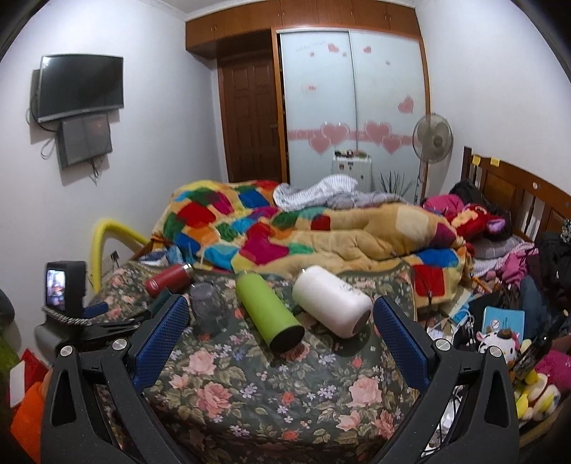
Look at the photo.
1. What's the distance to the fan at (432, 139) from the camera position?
130.8 centimetres
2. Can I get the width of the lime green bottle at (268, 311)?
6.2 centimetres
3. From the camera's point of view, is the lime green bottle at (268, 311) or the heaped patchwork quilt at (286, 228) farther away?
The heaped patchwork quilt
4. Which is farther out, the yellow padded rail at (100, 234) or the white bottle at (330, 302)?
The yellow padded rail
